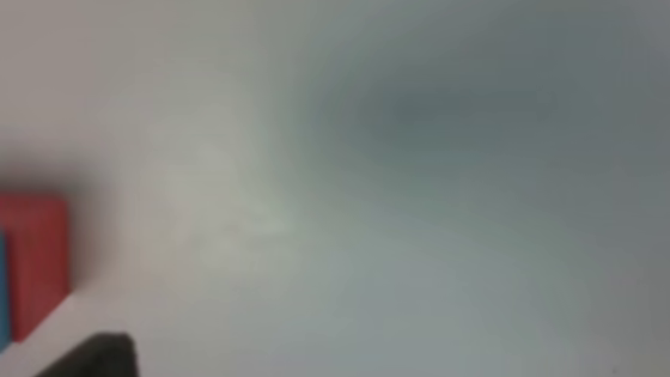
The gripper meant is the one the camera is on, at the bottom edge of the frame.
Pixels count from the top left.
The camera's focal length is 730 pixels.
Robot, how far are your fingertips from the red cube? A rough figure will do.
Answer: 17cm
